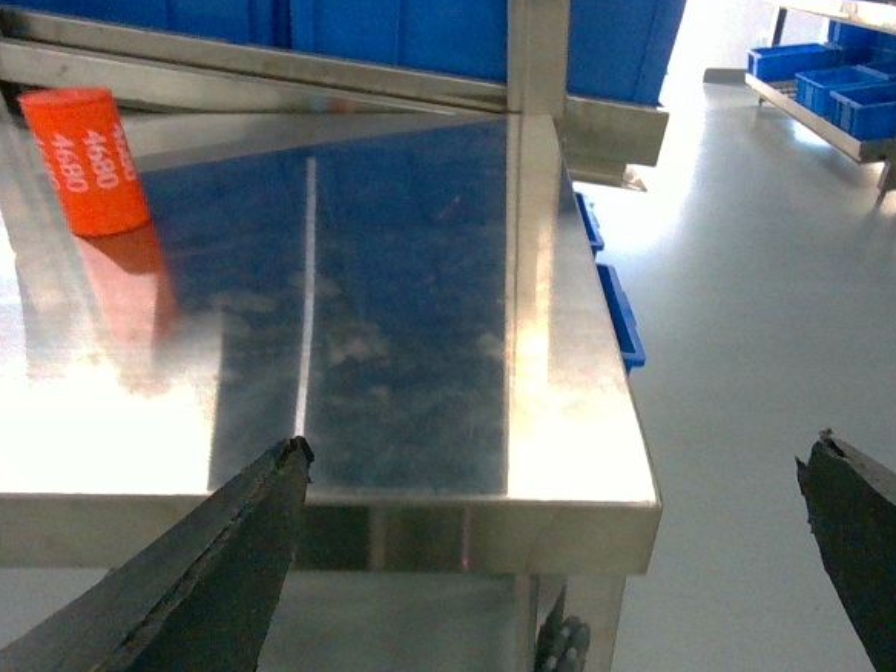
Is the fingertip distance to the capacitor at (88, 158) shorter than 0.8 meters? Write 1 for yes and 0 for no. 1
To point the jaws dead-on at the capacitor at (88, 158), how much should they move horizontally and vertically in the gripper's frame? left 0.260 meters, down 0.033 meters
